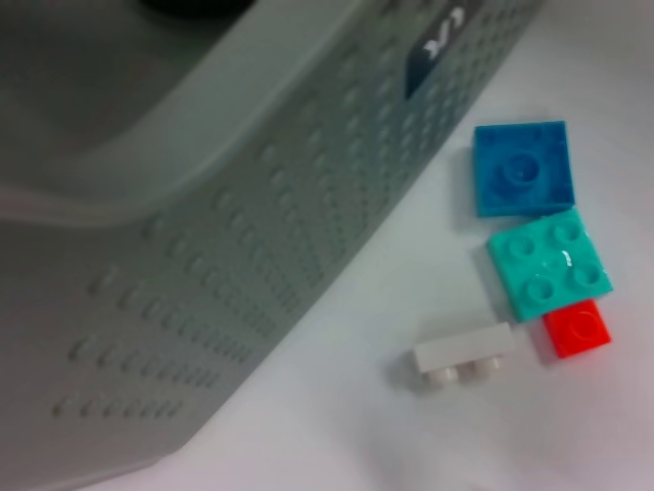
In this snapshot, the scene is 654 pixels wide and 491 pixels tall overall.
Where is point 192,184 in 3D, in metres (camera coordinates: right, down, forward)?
(-0.014, -0.007, 0.069)

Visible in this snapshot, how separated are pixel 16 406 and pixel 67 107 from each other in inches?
7.34

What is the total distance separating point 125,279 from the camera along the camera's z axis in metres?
0.090

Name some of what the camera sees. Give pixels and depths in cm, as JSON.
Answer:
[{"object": "bin wall", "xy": [257, 205], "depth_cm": 11.1}]

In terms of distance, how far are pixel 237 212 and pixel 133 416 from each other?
0.060m

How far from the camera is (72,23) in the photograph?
0.258 metres

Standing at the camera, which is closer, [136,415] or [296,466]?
[136,415]

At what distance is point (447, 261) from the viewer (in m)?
0.225

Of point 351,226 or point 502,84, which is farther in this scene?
point 502,84

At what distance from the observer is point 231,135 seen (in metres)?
0.070

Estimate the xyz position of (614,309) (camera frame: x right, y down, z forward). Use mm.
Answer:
(101, 21, 216)

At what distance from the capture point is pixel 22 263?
2.67 inches

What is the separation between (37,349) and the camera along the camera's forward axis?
84 mm

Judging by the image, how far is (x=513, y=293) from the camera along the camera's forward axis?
0.212 m

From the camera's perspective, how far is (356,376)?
218 mm

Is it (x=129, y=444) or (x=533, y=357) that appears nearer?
(x=129, y=444)

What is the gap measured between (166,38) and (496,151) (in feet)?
0.455

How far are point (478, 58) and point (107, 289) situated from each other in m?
0.133
